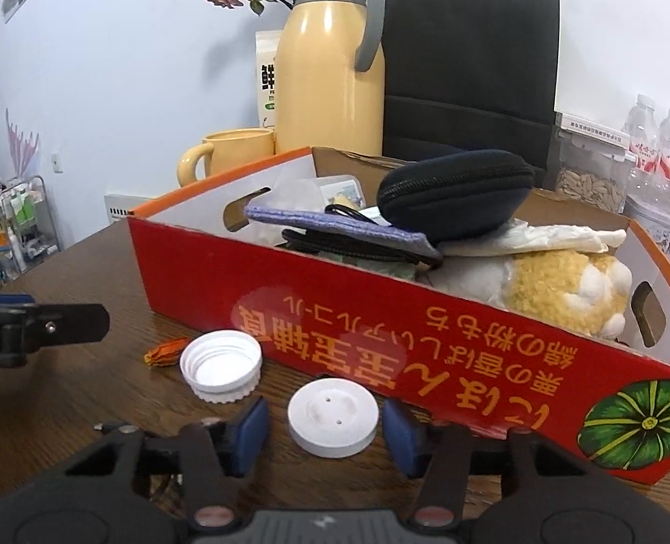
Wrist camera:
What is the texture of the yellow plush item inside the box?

Fluffy

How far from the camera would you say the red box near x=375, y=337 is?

0.151 m

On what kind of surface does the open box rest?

A dark brown wooden tabletop

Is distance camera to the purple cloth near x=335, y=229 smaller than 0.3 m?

Yep

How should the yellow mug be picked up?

It should be grasped securely by its handle and kept upright in case it contains liquid.

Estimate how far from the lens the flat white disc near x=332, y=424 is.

0.149 m

